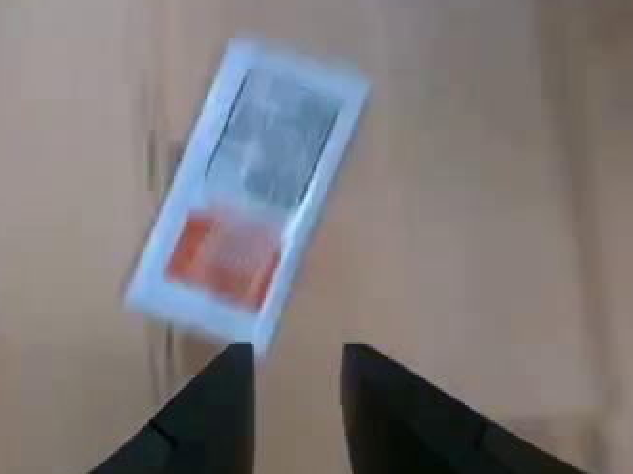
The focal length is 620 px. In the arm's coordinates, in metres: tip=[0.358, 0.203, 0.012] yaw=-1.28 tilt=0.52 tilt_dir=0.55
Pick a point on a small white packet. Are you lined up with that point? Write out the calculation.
Small white packet: pixel (270, 136)
Spot straight below the gripper: (311, 362)
Gap right in the picture ≈ -0.008 m
Gap up in the picture ≈ 0.049 m
Picture right, in the arm's axes = (cos(yaw), sin(yaw)) = (cos(-1.28), sin(-1.28)) = (0.287, -0.958)
Picture up, in the arm's axes = (-sin(yaw), cos(yaw)) = (0.958, 0.287)
Move = gap right × picture right + gap up × picture up = -0.008 × (0.287, -0.958) + 0.049 × (0.958, 0.287) = (0.045, 0.022) m
Target = tip + move = (0.358, 0.203) + (0.045, 0.022) = (0.403, 0.225) m
Distance to move = √(0.045² + 0.022²) = 0.050 m
Lined up (within 0.02 m)? 0.050 ≥ 0.02, so no
